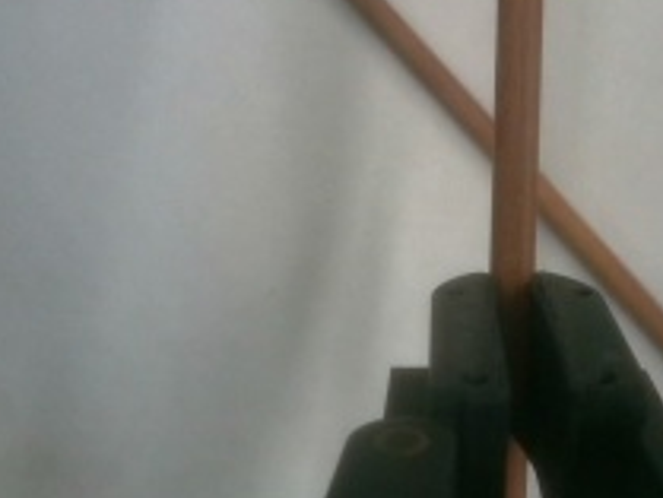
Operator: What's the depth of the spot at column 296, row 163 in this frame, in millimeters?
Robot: I'd say 153mm.
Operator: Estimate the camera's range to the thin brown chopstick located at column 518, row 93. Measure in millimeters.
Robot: It's 83mm away.
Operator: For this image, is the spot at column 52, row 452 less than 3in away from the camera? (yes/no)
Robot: no
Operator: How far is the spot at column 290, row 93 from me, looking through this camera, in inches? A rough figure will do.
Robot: The depth is 6in.
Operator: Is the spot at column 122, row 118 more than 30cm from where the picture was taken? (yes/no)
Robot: no
